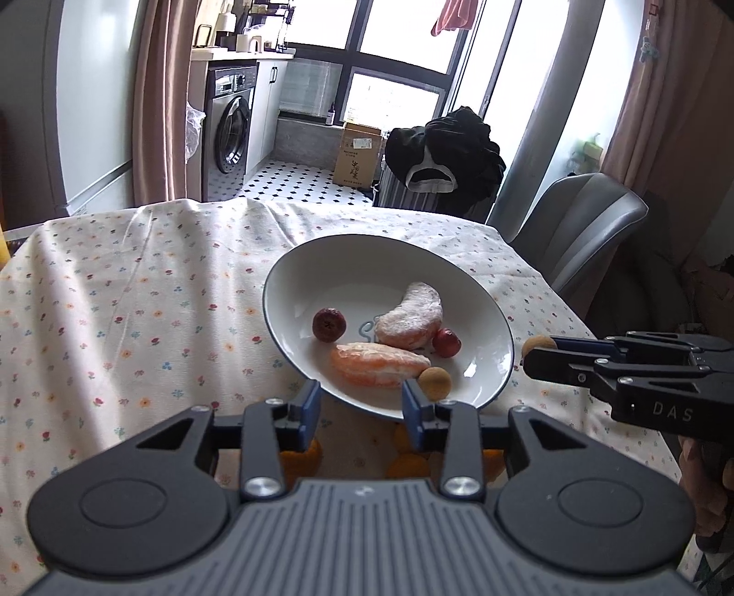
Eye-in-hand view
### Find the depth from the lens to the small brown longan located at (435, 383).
23.2cm

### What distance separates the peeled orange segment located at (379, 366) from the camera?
23.4cm

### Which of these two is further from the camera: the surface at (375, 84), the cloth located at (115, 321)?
the surface at (375, 84)

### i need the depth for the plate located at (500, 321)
28.9cm

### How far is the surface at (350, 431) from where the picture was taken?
21.9cm

